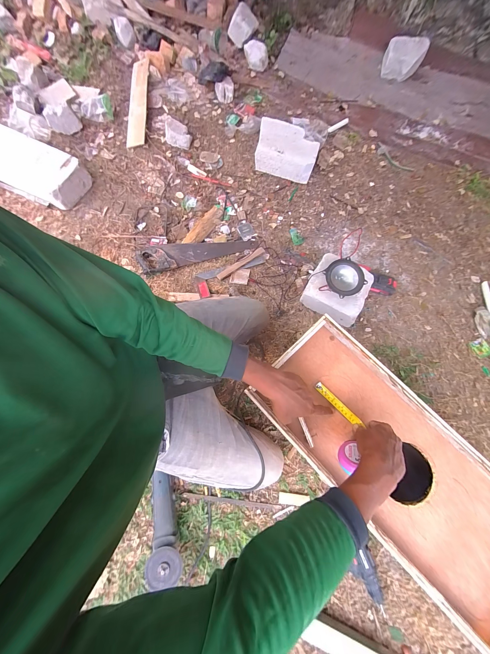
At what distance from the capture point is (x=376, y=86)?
1.14 metres

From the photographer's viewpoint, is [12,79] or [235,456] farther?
[12,79]

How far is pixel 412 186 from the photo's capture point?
41.00 inches

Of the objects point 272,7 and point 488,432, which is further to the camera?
point 272,7

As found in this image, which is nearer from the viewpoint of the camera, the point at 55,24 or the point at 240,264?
the point at 240,264

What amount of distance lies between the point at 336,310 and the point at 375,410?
370mm

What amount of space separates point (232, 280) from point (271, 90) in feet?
3.60

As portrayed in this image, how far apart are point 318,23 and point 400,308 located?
1513mm

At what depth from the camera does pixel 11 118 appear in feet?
3.44

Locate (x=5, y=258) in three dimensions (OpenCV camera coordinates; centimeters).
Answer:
(-20.0, -5.7, 19.0)

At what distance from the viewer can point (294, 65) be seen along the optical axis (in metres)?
1.23

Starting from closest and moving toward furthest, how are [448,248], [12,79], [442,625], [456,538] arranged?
[456,538]
[442,625]
[448,248]
[12,79]

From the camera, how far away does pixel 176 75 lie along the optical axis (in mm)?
1184

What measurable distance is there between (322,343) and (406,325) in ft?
1.70

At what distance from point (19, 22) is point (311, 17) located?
148.2 cm

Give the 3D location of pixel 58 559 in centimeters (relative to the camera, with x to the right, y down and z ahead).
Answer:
(-15.7, 19.5, 19.0)

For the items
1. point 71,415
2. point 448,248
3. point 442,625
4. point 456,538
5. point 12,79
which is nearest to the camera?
point 71,415

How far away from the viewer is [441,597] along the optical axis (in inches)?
15.96

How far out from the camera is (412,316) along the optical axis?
87.3 centimetres

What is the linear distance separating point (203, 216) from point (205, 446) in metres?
0.92

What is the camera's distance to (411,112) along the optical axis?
1100 millimetres

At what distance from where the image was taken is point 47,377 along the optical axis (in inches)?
8.75

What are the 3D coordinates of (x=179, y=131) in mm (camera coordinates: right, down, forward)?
(-302, -902, 1044)
